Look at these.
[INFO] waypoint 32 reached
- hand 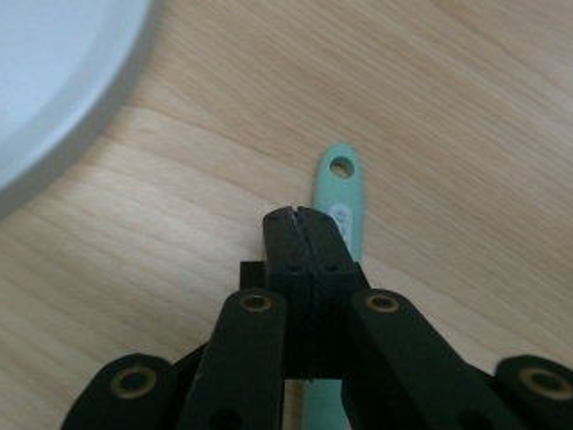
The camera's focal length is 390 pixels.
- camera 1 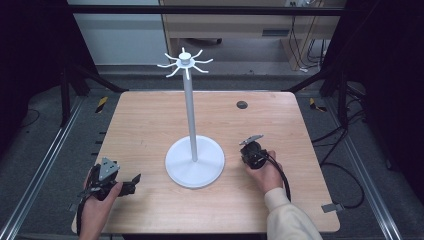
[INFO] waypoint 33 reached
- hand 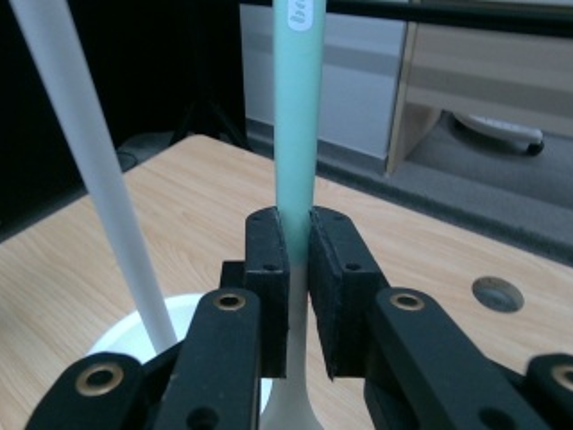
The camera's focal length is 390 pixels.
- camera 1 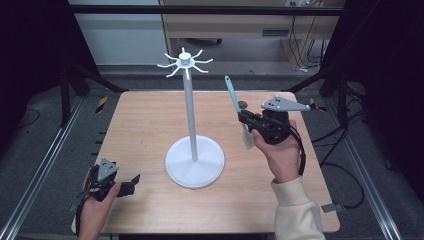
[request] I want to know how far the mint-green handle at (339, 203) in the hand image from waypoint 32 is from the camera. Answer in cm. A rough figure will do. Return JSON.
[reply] {"result_cm": 10}
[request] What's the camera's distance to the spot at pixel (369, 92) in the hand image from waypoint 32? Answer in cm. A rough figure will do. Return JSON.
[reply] {"result_cm": 14}
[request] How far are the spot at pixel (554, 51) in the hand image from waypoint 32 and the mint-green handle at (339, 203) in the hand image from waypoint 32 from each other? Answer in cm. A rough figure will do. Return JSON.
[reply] {"result_cm": 12}
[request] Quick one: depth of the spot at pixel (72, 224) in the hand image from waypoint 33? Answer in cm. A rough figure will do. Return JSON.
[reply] {"result_cm": 53}
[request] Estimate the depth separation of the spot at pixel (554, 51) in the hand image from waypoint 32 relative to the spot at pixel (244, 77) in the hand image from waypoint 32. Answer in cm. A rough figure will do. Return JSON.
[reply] {"result_cm": 2}
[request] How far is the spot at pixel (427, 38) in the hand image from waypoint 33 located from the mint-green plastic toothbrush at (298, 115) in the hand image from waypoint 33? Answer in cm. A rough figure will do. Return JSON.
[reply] {"result_cm": 140}
